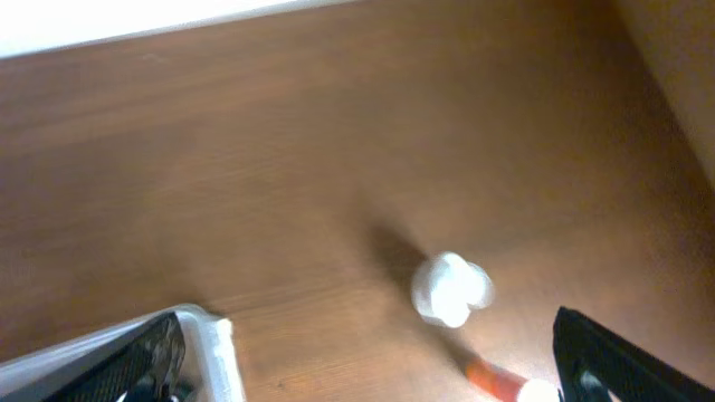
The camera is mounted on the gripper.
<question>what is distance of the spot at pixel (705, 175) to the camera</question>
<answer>Maybe 481 millimetres.</answer>
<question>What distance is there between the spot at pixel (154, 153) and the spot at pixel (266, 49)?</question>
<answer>It comes to 206 millimetres.</answer>
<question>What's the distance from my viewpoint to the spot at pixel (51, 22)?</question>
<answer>It's about 457 millimetres away.</answer>
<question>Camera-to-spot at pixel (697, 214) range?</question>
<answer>Around 466 millimetres.</answer>
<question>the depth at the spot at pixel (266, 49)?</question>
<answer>I'd say 507 millimetres.</answer>
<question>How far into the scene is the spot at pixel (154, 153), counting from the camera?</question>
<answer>It's about 459 millimetres away.</answer>
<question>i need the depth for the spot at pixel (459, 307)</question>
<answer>About 330 millimetres.</answer>
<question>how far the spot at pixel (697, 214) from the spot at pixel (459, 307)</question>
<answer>About 383 millimetres.</answer>
